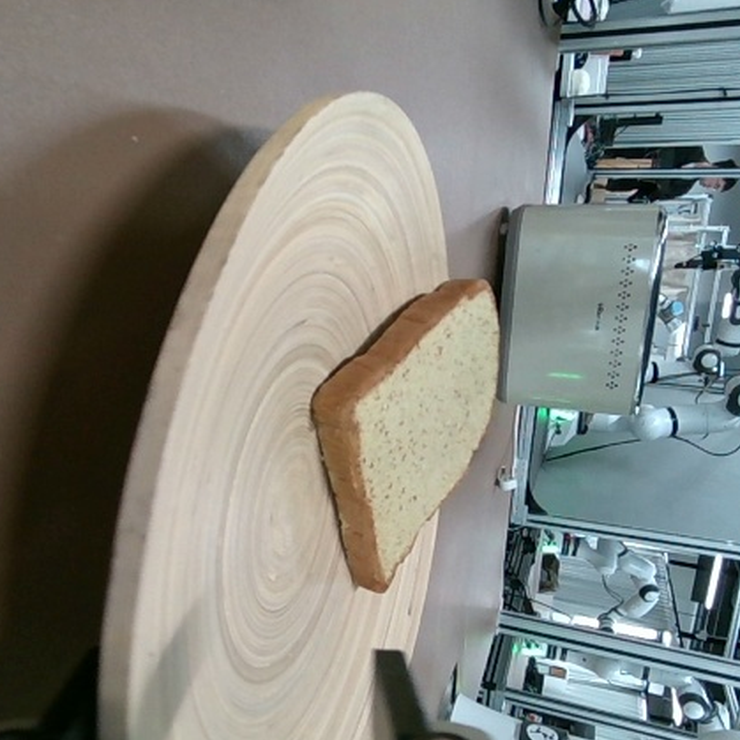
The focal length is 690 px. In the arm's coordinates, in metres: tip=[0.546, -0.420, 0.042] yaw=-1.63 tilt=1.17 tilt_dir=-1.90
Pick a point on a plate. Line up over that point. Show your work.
Plate: pixel (249, 505)
Where the gripper would land: (201, 667)
Offset right in the picture ≈ 0.048 m
Offset up in the picture ≈ 0.020 m
Picture right, in the arm's axes = (cos(yaw), sin(yaw)) = (cos(-1.63), sin(-1.63)) = (-0.059, -0.998)
Picture up, in the arm's axes = (-sin(yaw), cos(yaw)) = (0.998, -0.059)
Move = offset right · picture right + offset up · picture up = 0.048 · (-0.059, -0.998) + 0.020 · (0.998, -0.059) = (0.017, -0.049) m
New position = tip + move = (0.546, -0.420) + (0.017, -0.049) = (0.563, -0.469) m
Distance to move = √(0.017² + (-0.049)²) = 0.052 m
Lined up before moving (within 0.02 m)? 0.052 ≥ 0.02, so no
